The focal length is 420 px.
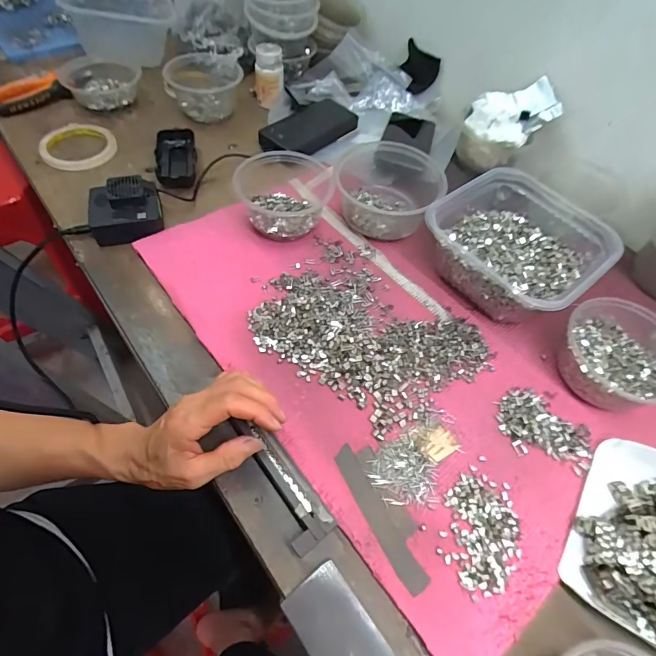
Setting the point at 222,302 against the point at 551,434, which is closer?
the point at 551,434

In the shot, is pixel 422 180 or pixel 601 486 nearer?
pixel 601 486

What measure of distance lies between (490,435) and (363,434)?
122mm

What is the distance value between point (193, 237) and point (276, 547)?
35.2 cm

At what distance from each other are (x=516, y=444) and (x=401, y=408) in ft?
0.364

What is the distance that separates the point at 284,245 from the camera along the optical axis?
0.513 metres

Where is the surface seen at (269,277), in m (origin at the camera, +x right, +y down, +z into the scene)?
(-0.068, -0.058, 0.482)

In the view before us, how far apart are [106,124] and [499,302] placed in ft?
2.034

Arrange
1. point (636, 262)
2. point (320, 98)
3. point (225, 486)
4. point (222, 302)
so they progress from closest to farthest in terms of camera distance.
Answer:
point (225, 486) → point (222, 302) → point (636, 262) → point (320, 98)

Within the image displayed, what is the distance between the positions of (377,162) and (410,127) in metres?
0.219

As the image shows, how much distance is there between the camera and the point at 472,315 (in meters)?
0.479

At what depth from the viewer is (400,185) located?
592 millimetres

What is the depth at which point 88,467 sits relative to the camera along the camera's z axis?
34.8 centimetres

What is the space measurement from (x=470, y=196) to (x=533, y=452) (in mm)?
289

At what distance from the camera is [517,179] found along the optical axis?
1.667ft

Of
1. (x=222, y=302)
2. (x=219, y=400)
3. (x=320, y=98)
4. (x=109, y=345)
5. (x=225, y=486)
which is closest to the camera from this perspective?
(x=219, y=400)

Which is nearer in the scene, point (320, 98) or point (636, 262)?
point (636, 262)

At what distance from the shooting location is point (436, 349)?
1.450 feet

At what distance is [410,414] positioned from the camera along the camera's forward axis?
1.316 ft

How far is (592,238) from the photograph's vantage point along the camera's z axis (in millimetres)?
477

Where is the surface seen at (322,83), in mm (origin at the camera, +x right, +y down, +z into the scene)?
(-10, -411, 701)

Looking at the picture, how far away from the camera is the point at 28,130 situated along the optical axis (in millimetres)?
616

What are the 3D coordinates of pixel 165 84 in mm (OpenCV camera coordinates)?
(-262, -393, 674)
